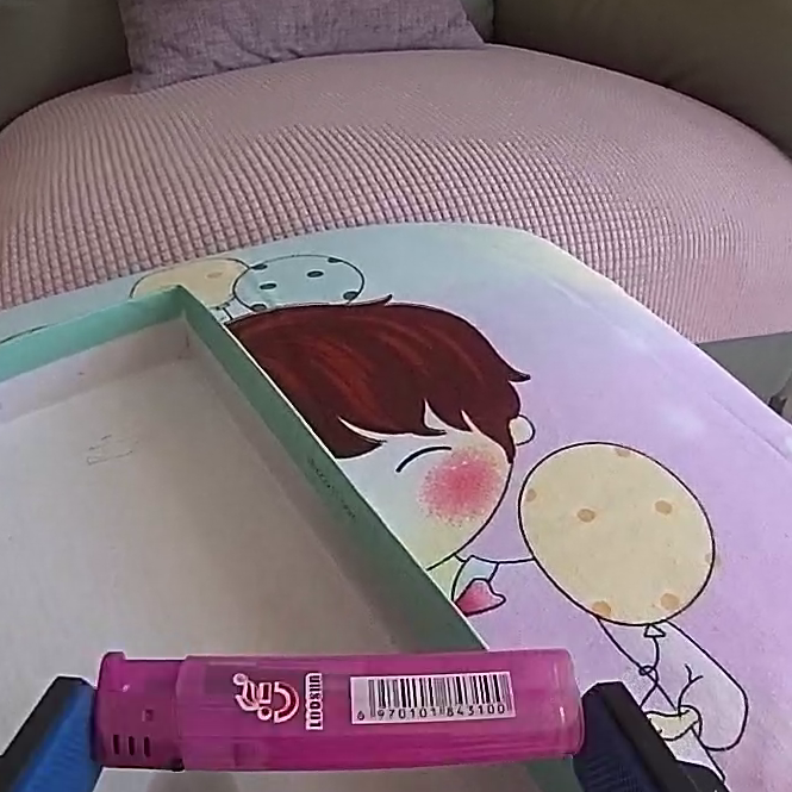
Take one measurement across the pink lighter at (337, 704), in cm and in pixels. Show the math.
Real span ≈ 1.8 cm
Opposite edges: (337, 656), (337, 771)
Span in pixels = 771 - 656 = 115 px
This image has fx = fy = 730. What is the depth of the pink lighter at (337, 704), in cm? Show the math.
Distance from the camera = focal length * real span / span in pixels = 730 * 1.8 / 115 = 11.4 cm
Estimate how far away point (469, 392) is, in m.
0.25
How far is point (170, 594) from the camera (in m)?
0.20
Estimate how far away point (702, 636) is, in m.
0.17
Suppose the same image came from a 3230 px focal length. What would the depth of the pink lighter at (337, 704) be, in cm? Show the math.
Distance from the camera = focal length * real span / span in pixels = 3230 * 1.8 / 115 = 50.6 cm
